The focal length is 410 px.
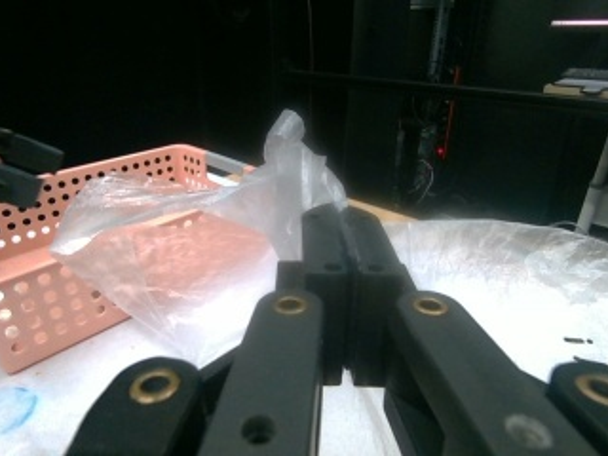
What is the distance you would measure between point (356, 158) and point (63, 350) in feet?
4.731

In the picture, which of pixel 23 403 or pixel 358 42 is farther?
pixel 358 42

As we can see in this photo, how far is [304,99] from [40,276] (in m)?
1.367

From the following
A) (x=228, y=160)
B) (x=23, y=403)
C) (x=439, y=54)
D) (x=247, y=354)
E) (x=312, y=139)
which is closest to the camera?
(x=247, y=354)

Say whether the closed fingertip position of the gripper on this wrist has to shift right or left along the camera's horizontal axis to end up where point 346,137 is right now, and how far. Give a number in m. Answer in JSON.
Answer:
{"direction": "right", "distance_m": 0.154}

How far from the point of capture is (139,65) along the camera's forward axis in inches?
48.42

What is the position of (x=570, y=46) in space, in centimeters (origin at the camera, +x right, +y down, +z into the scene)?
(102.8, -69.9, 157.9)

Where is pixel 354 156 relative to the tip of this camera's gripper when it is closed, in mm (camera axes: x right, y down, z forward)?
(192, -290, 1533)

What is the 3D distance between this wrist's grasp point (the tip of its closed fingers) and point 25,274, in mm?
262

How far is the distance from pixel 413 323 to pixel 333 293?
0.76 inches

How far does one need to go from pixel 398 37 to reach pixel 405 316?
1699 mm

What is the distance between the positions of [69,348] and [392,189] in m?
1.727

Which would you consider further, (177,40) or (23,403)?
(177,40)

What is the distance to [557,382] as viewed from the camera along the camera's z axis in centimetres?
5.7

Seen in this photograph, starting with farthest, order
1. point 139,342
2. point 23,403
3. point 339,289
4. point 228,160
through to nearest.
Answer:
1. point 228,160
2. point 139,342
3. point 23,403
4. point 339,289

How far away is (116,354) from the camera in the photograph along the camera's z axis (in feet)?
1.046

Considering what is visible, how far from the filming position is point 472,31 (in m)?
1.836

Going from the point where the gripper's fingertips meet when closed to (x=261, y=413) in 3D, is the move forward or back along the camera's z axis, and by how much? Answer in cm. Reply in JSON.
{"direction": "back", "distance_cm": 6.2}

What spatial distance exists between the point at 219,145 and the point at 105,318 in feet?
4.231

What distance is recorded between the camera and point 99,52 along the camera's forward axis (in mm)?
1121

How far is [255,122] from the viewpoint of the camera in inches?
63.11

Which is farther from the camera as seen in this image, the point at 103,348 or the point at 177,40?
the point at 177,40

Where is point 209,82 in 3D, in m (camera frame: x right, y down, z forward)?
(-0.332, -0.514, 1.455)

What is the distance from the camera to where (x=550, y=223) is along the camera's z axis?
1.582 m

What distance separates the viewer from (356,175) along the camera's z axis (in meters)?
1.694

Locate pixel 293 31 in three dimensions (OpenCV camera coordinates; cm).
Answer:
(-3.7, -70.6, 147.8)

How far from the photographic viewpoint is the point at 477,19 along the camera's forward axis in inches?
71.13
